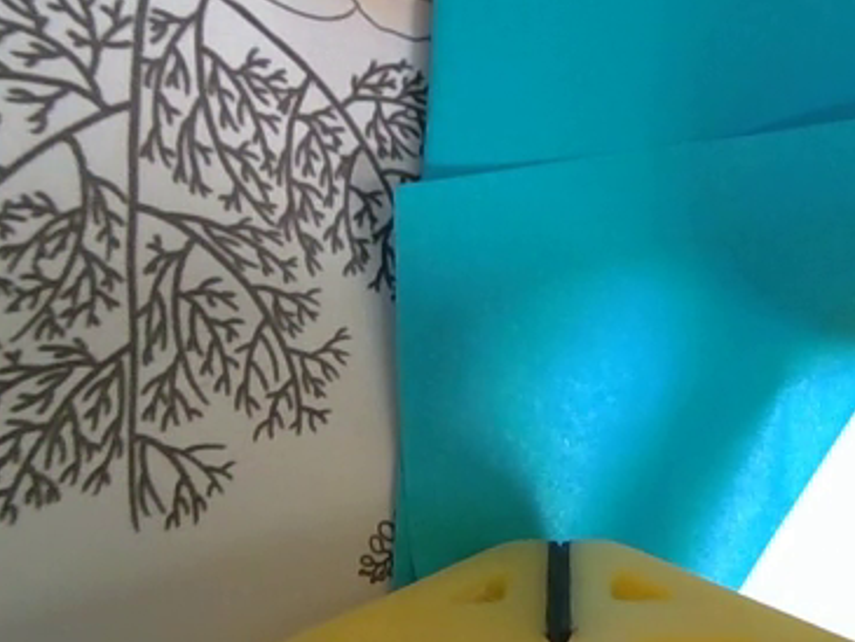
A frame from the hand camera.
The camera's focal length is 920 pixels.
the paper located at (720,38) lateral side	right
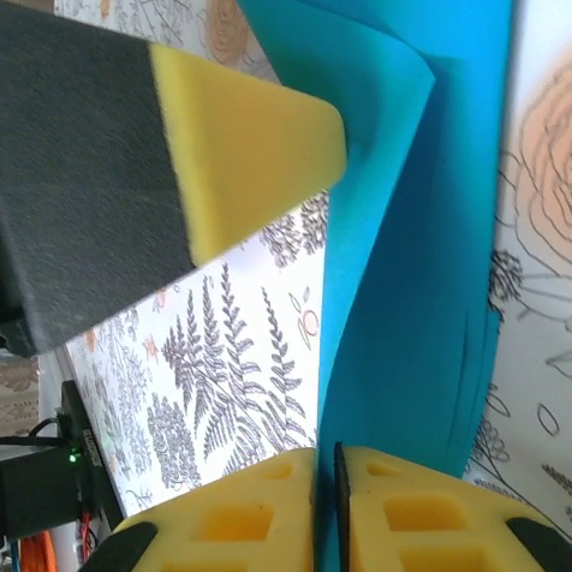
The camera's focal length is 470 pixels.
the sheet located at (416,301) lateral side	right
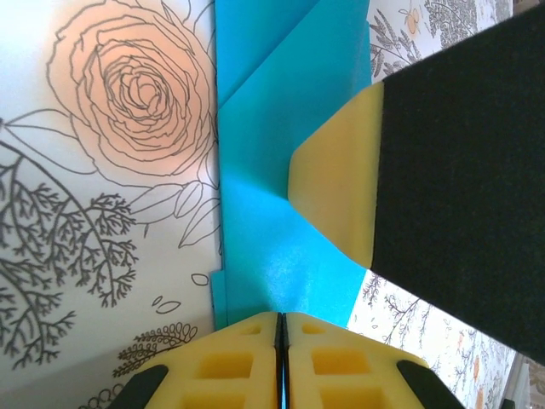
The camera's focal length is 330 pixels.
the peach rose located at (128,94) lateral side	left
